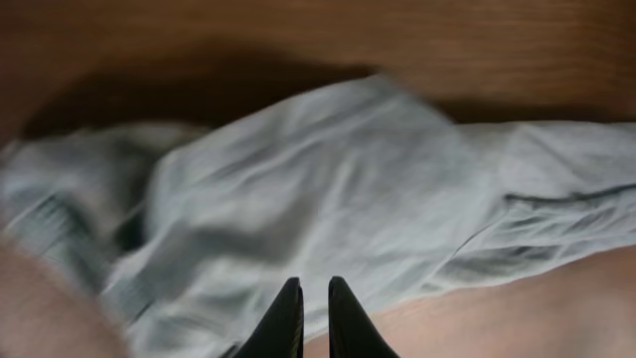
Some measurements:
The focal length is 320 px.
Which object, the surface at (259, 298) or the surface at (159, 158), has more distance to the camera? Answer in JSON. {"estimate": "surface at (259, 298)"}
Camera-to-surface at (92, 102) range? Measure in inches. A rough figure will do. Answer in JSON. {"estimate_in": 5}
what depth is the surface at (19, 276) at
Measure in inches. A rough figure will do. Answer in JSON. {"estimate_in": 5}
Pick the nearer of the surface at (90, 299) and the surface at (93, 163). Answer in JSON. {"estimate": "surface at (93, 163)"}
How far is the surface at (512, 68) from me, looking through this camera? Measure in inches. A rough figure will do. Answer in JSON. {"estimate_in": 8}
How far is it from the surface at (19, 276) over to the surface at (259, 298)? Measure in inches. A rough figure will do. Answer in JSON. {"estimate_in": 4}
